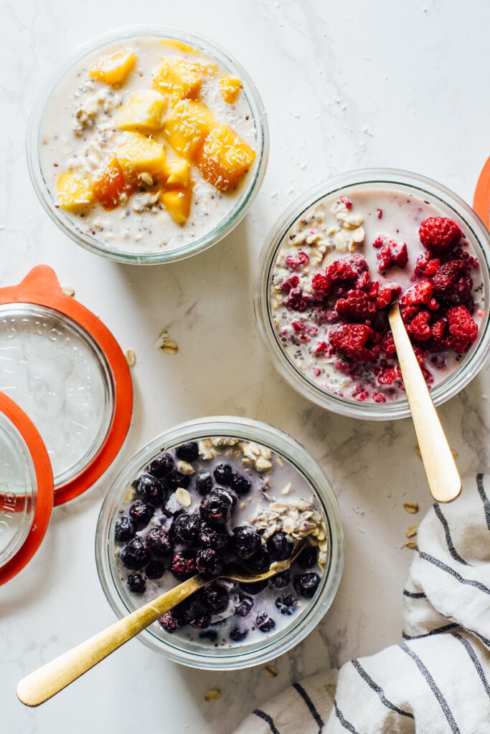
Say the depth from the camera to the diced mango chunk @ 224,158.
40.6 cm.

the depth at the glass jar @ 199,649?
43.0 cm.

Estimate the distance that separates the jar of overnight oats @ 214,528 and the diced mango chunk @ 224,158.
15.5 cm.

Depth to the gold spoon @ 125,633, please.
38.7 cm.

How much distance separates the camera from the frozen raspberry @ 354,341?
41.4 cm.

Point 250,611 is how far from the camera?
43.1 cm.

